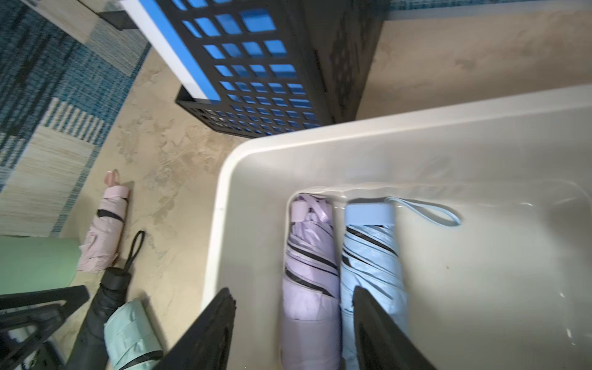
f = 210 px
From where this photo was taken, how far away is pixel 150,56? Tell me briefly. Approximately 58 centimeters.
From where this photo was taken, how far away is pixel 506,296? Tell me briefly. Approximately 19 centimeters.
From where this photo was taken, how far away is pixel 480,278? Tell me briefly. Approximately 20 centimeters.
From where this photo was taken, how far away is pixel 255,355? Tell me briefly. Approximately 18 centimeters.
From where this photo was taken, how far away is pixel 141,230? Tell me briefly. Approximately 41 centimeters.
